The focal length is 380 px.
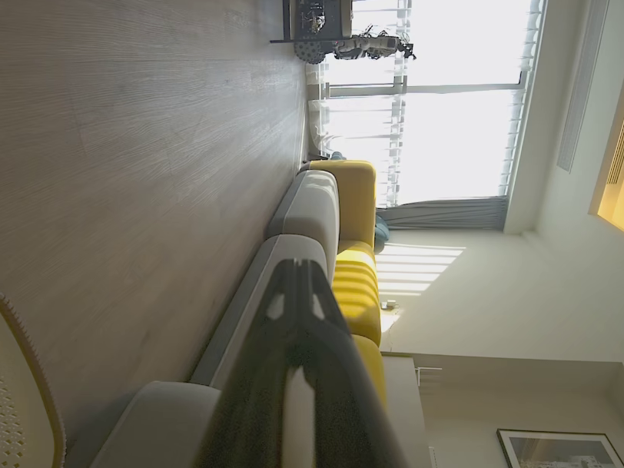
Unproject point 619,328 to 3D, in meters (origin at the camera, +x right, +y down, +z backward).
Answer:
(2.245, 0.692, -2.686)

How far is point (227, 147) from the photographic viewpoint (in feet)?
4.630

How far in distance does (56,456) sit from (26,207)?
34.4 centimetres

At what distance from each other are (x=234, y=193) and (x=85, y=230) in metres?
0.867

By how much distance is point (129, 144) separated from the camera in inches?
31.28

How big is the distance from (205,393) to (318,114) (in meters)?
3.244

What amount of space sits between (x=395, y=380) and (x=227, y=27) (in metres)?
1.948

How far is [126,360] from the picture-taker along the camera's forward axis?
2.639 feet

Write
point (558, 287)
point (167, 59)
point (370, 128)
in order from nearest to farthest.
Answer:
point (167, 59)
point (558, 287)
point (370, 128)

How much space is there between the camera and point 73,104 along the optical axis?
0.624 m

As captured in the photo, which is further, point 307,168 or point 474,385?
point 307,168

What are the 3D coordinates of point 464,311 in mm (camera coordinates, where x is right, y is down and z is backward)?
(1109, 565, -2739)

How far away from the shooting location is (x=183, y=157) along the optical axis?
3.451ft

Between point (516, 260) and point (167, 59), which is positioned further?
point (516, 260)

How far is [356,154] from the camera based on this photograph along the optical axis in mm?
3867

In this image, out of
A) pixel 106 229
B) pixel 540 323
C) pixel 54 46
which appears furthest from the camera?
pixel 540 323

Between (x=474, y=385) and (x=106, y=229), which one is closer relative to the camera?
(x=106, y=229)

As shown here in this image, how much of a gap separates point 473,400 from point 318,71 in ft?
9.657

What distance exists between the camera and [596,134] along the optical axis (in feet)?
9.825

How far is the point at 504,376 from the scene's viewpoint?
7.847ft

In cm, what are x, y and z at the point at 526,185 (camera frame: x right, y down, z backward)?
(214.8, -48.9, -373.2)

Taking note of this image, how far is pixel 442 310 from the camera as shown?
9.027ft

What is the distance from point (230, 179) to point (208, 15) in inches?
22.33
